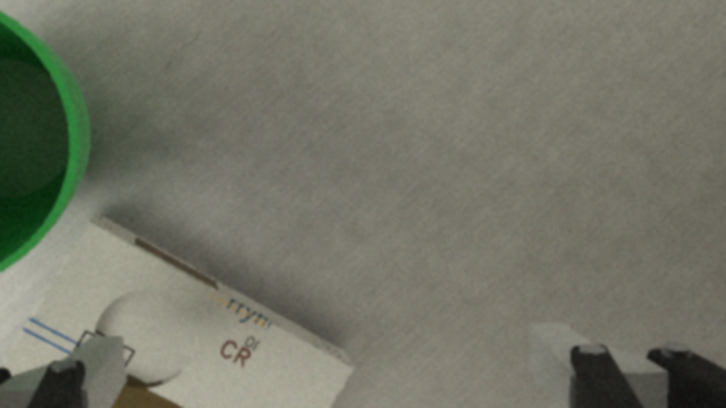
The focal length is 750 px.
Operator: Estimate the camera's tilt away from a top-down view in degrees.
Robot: 17°
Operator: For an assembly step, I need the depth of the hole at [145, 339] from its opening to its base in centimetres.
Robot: 0.4 cm
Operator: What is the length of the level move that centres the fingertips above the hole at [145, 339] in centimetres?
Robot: 3.8 cm
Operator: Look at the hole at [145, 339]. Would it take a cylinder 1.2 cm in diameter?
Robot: Yes
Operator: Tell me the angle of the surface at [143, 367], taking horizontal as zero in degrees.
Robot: 0°
